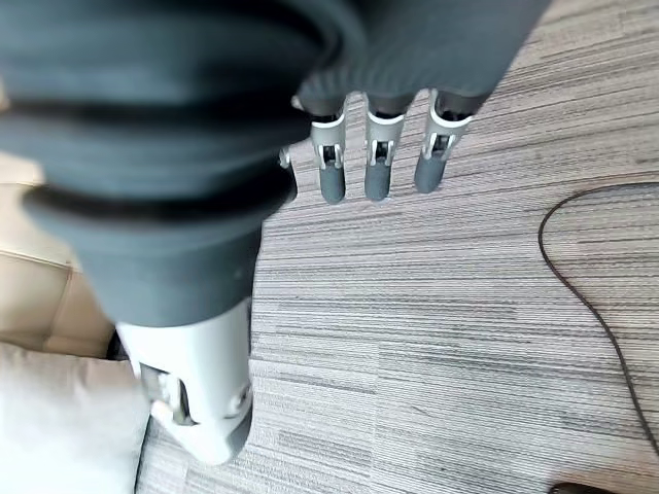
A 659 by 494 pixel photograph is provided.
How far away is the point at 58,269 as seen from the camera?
32.89 inches

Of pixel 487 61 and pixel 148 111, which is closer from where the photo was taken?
pixel 148 111

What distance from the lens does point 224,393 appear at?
0.297ft

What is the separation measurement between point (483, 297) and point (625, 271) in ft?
0.644

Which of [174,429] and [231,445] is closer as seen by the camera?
[174,429]

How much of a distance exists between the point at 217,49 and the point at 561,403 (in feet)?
2.030

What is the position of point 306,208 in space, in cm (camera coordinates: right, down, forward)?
(-2.2, -13.4, 79.5)

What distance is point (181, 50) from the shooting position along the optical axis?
40 mm

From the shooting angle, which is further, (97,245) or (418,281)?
(418,281)

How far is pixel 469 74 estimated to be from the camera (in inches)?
2.87

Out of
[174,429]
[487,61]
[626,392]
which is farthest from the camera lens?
[626,392]

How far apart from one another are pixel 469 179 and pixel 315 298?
0.388 metres

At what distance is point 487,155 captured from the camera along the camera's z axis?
0.612 metres

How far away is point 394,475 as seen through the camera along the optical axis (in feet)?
1.810

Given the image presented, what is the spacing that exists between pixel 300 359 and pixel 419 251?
13.18 inches

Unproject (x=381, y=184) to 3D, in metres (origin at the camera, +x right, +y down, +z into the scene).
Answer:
(0.037, -0.044, 0.184)

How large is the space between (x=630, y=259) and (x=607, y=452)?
278 mm

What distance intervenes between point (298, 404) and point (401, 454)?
216 millimetres

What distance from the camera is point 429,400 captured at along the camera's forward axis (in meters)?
0.559

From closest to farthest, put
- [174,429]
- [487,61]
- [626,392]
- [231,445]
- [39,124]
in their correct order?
[39,124] → [487,61] → [174,429] → [231,445] → [626,392]

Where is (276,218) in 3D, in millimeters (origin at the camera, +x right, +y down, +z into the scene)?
(-100, -114, 830)

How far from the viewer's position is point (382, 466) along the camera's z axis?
564mm

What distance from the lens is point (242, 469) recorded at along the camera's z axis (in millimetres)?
686
